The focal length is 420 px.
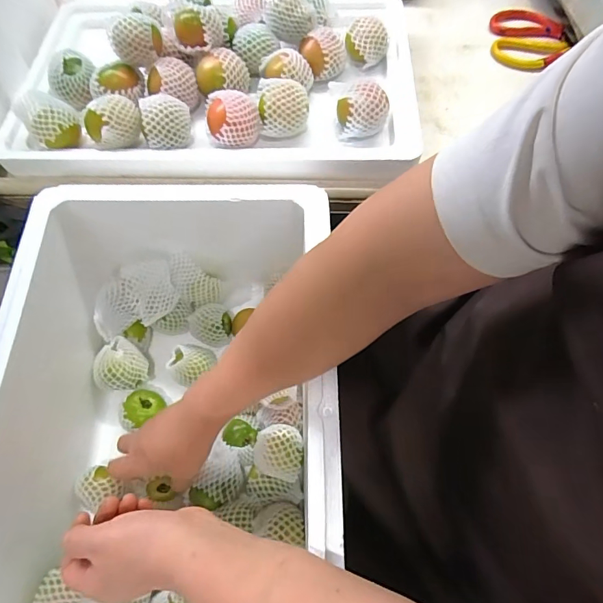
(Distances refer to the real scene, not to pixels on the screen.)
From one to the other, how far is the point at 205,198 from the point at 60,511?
387mm

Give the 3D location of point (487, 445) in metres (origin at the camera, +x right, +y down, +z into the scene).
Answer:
(0.139, 0.108, 0.316)

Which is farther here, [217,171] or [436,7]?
[436,7]

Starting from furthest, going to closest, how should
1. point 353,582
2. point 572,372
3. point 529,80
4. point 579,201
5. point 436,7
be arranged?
point 436,7 → point 529,80 → point 353,582 → point 572,372 → point 579,201

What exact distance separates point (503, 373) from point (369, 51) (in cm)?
43.1

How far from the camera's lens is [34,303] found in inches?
19.07

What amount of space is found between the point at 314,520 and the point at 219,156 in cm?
38.2

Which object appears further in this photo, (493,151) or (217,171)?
(217,171)

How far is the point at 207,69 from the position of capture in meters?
0.51

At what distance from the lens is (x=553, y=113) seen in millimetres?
195

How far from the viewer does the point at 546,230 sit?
21.5cm

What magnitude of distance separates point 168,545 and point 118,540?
1.64 inches

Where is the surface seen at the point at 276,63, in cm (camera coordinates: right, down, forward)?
(-3.0, -28.4, 50.2)

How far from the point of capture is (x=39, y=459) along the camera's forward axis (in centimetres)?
48.3

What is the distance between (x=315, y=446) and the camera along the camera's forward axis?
35.4 centimetres

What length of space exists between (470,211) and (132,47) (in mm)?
455

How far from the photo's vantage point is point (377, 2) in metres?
0.58

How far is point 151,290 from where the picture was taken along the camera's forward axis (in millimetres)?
531

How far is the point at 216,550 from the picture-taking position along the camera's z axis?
0.29 meters

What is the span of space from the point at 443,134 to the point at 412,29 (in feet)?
0.70

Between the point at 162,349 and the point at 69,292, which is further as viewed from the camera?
the point at 162,349

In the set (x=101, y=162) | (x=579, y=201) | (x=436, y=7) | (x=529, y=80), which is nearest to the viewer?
(x=579, y=201)

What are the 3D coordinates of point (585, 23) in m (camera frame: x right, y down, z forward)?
(0.367, -0.360, 0.544)
